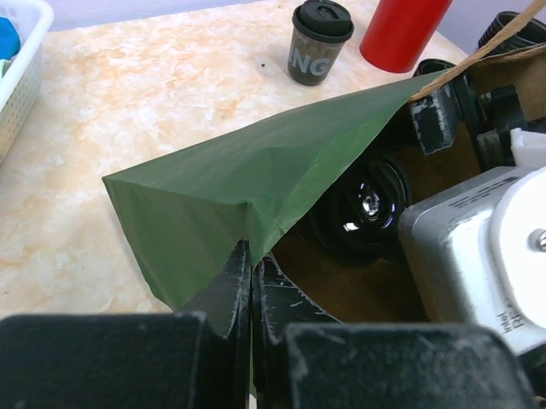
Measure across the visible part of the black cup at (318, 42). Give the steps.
Actual size ≈ 7.3 cm
Endpoints: (292, 40), (342, 45)
Size in pixels = √((342 - 292)² + (45 - 40)²) = 50 px
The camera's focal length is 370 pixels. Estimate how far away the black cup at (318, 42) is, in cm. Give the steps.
Depth = focal length · actual size / size in pixels = 370 · 7.3 / 50 = 54.0 cm
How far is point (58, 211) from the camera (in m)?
0.389
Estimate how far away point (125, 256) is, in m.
0.374
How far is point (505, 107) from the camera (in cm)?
14.7
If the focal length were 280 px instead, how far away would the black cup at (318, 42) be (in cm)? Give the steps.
Depth = focal length · actual size / size in pixels = 280 · 7.3 / 50 = 40.9 cm
